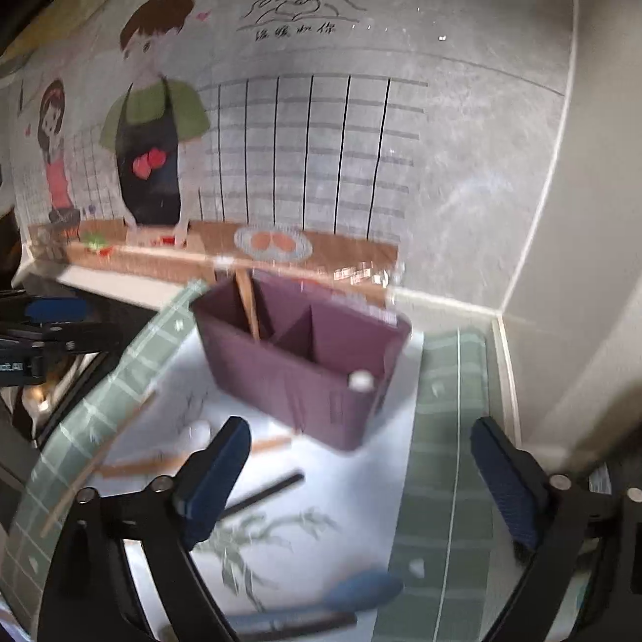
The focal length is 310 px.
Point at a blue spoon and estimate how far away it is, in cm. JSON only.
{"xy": [369, 589], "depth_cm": 17.8}
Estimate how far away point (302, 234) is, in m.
0.363
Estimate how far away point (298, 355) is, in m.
0.285
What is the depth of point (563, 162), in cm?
21.7
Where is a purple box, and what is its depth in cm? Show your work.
Location: (317, 340)
Edge pixels: (263, 410), (313, 286)
Apparent size = sqrt((313 - 263)**2 + (410 - 286)**2) = 134 px
Real size ~ 12.9 cm
Depth = focal length * real size / apparent size = 310 * 12.9 / 134 = 29.8 cm
